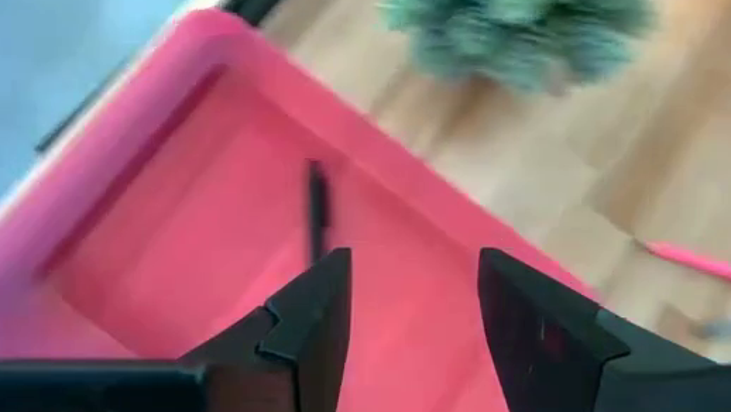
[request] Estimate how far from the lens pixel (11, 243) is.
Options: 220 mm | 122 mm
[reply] 220 mm
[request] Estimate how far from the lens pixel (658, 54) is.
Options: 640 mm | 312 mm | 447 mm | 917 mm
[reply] 312 mm
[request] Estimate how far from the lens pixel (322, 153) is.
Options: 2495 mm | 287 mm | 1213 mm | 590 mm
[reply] 287 mm
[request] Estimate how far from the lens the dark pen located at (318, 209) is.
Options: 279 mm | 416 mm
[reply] 279 mm
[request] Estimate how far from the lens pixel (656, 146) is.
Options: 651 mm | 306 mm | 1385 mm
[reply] 306 mm
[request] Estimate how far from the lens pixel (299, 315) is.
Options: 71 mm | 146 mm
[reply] 71 mm
